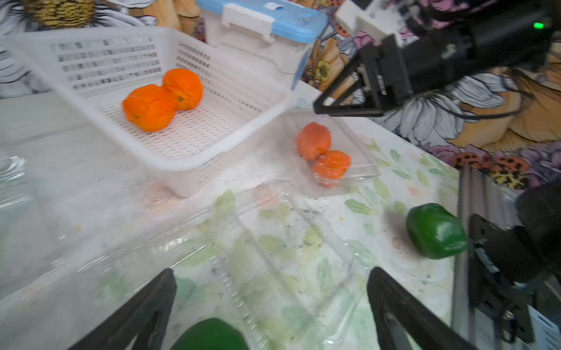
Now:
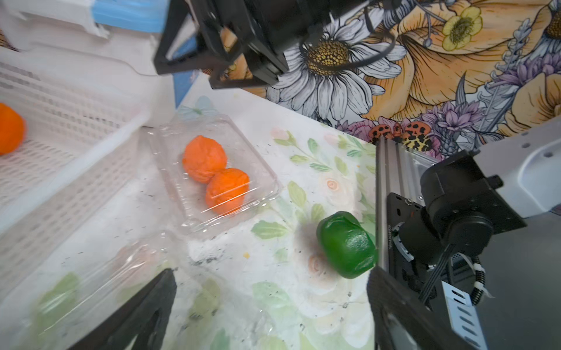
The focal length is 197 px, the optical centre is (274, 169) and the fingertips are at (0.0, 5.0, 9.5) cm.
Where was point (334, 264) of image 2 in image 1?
[423, 242]
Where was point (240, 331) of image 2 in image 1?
[339, 264]
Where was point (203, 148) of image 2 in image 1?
[317, 132]
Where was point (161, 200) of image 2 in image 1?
[278, 162]
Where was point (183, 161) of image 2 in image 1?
[297, 139]
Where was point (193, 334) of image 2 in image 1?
[306, 253]
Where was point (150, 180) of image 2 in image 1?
[270, 147]
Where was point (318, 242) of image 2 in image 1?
[405, 225]
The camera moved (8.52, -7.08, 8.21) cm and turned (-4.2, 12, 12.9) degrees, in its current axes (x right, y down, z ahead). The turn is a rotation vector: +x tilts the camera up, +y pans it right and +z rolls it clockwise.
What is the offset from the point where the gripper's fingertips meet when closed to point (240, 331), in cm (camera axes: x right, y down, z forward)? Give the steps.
In image 1: (339, 264)
Lens distortion: small
With the camera's turn undone = (339, 264) rotated by (4.2, -12, -12.9) degrees = (311, 231)
Parallax in y = 231 - 331 = -100 px
Pixels from centre = 231 - 169 = 62 px
Depth = (focal length × move down - pixels from centre × move ahead) / parallax = (197 × (-7.08) - 62 × 8.21) / (-100) = (-1394.76 - 509.02) / (-100) = -1903.78 / (-100) = 19.0 cm
Right of the camera ≈ -3.3 cm
Down from the camera ≈ 14.7 cm
Offset = (right, down, depth) - fingertips = (-3.3, 14.7, 19.0) - (0.0, 5.0, 9.5) = (-3.3, 9.7, 9.5) cm
Between the fingers? no
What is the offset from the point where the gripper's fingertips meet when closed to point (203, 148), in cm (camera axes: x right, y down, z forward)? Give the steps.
In image 1: (317, 132)
Lens distortion: small
With the camera's turn undone = (317, 132) rotated by (4.2, -12, -12.9) degrees = (265, 114)
Parallax in x = 265 - 203 = 62 px
Pixels from centre = 265 - 274 = -9 px
Depth = (focal length × move right - pixels from centre × move ahead) / parallax = (197 × 8.52 - (-9) × 8.21) / 62 = (1678.44 - (-73.89)) / 62 = 1752.33 / 62 = 28.3 cm
Right of the camera ≈ -10.2 cm
Down from the camera ≈ -2.8 cm
Offset = (right, down, depth) - fingertips = (-10.2, -2.8, 28.3) - (0.0, 5.0, 9.5) = (-10.2, -7.8, 18.8) cm
Between the fingers? no
